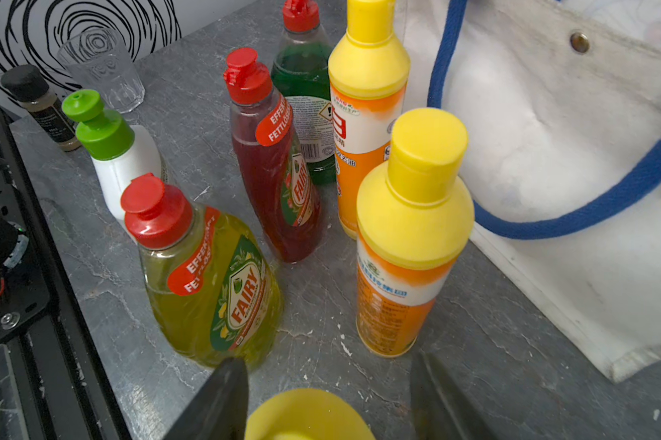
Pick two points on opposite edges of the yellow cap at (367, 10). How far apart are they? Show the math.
Real size ≈ 2.6 cm
Endpoints: (348, 10), (393, 10)
Apparent size = 393 - 348 = 45 px
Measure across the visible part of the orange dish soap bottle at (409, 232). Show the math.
Real size ≈ 4.8 cm
Endpoints: (358, 232), (470, 233)
Apparent size = √((470 - 358)² + (233 - 232)²) = 112 px
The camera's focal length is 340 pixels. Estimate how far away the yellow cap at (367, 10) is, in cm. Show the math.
Distance from the camera = focal length × real size / apparent size = 340 × 2.6 / 45 = 19.6 cm
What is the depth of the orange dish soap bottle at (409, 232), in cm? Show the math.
Distance from the camera = focal length × real size / apparent size = 340 × 4.8 / 112 = 14.6 cm
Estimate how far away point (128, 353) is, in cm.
31.6
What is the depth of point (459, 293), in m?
0.327
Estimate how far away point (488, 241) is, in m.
0.342
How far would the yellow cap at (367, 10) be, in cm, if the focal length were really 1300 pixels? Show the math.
Distance from the camera = focal length × real size / apparent size = 1300 × 2.6 / 45 = 75.1 cm
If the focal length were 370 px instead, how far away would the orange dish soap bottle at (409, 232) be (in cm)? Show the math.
Distance from the camera = focal length × real size / apparent size = 370 × 4.8 / 112 = 15.9 cm
